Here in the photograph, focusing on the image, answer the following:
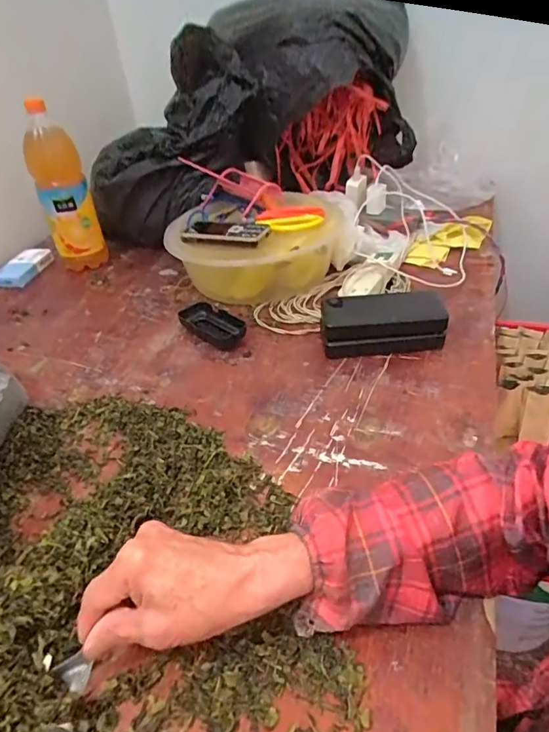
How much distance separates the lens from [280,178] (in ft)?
3.299

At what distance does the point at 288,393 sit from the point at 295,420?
0.152ft

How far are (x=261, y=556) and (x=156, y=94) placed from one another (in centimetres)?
122.7

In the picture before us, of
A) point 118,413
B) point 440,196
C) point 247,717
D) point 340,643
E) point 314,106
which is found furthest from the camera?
point 440,196

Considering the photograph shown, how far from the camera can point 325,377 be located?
23.70 inches

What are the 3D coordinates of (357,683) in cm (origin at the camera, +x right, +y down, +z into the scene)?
(5.8, 22.2, 33.1)

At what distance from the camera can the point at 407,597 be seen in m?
0.334

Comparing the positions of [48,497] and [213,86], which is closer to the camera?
[48,497]

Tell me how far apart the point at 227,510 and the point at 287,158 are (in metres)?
0.761

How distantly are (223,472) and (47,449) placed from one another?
205mm

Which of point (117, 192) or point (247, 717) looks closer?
point (247, 717)

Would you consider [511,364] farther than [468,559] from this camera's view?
Yes

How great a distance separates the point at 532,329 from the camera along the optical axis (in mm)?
908

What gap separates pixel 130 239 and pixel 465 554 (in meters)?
0.815

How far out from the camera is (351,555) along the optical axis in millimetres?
330

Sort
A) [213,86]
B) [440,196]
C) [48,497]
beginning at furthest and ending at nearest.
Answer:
1. [440,196]
2. [213,86]
3. [48,497]

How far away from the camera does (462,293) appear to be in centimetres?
71.1

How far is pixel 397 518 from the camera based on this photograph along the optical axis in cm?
33.5

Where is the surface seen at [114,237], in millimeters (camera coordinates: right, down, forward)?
(-303, -243, 933)

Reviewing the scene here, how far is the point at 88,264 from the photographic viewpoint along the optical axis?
925mm

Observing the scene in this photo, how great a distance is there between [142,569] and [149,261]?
69.0 cm

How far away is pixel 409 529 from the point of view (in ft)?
1.088

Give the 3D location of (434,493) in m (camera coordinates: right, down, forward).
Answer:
(0.115, 0.092, 0.346)
